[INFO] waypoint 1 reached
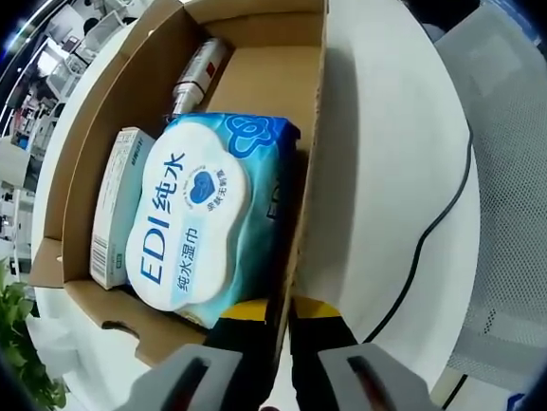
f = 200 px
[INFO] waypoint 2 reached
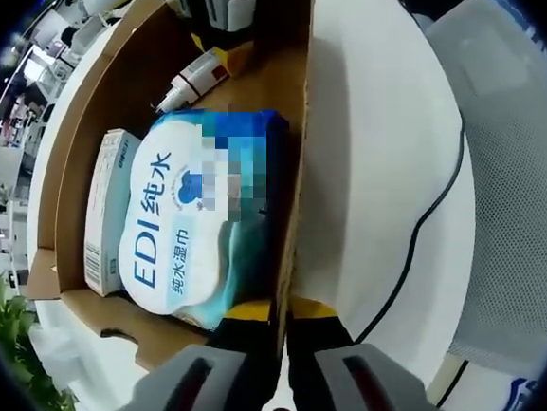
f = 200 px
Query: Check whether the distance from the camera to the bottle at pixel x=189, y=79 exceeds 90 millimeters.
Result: Yep
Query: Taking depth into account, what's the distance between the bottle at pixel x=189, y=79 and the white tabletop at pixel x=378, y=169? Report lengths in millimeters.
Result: I'd say 174 millimeters.
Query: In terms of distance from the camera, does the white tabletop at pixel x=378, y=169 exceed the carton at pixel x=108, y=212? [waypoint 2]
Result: Yep
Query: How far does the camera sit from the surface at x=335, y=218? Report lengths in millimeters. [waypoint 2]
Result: That's 137 millimeters.
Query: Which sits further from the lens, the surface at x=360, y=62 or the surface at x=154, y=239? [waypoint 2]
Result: Farther: the surface at x=360, y=62
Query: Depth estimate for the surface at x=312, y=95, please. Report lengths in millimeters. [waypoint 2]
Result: Around 152 millimeters.
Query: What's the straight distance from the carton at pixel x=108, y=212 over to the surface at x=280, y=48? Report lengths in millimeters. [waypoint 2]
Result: About 211 millimeters.
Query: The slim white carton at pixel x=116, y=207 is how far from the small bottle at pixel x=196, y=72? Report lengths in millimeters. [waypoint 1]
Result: approx 145 millimeters
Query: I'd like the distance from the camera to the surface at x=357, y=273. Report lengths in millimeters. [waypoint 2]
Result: It's roughly 129 millimeters from the lens.
